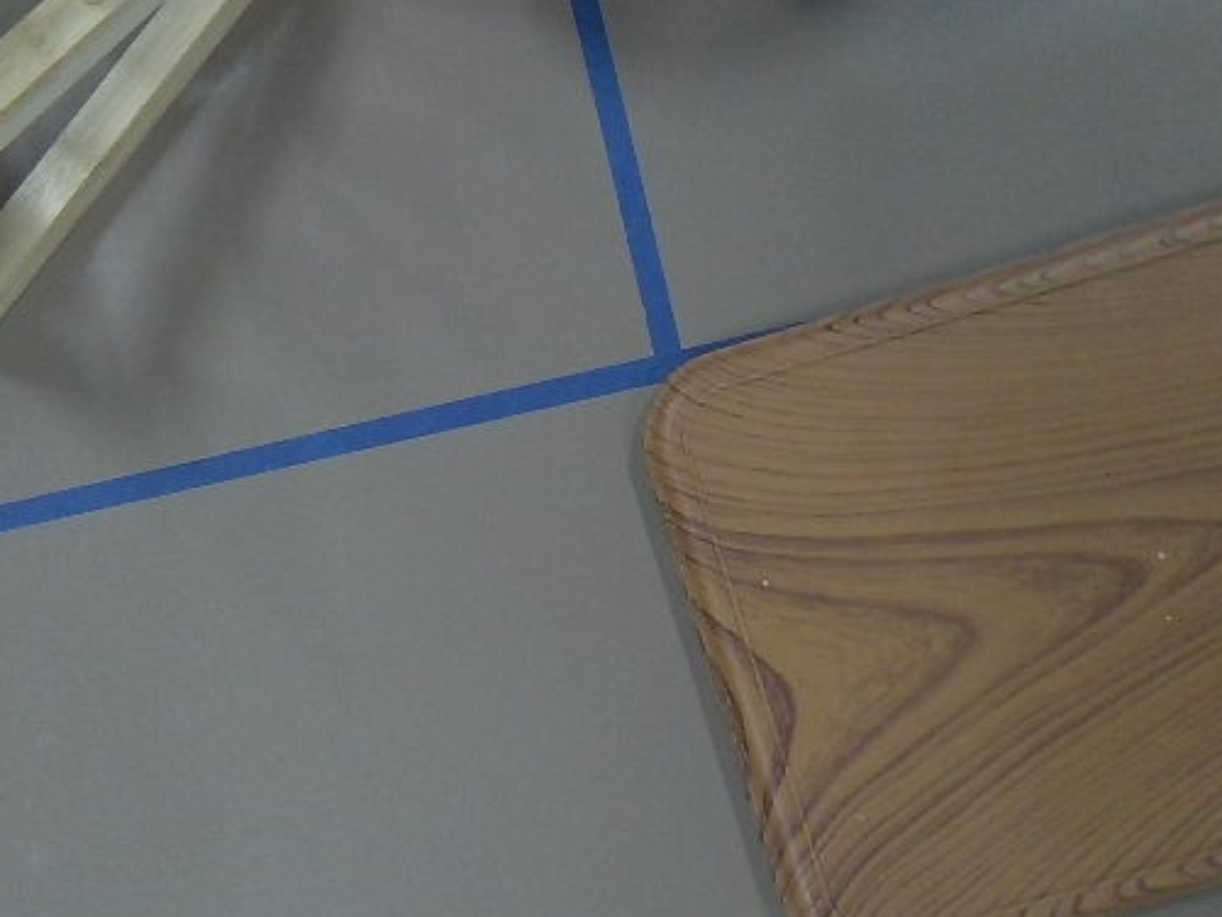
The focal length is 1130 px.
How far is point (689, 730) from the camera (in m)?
0.397
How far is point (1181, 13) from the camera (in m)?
0.401
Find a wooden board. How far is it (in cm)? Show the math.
Pixel: (991, 652)
Endpoints: (940, 291), (1123, 913)
Size in the image = √((1123 − 940)² + (913 − 291)²) = 648 px
Physical size ≈ 21.4 cm
Distance from the camera = focal length × physical size ÷ size in the image = 1130 × 21.4 ÷ 648 = 37.3 cm
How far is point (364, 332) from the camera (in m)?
0.419
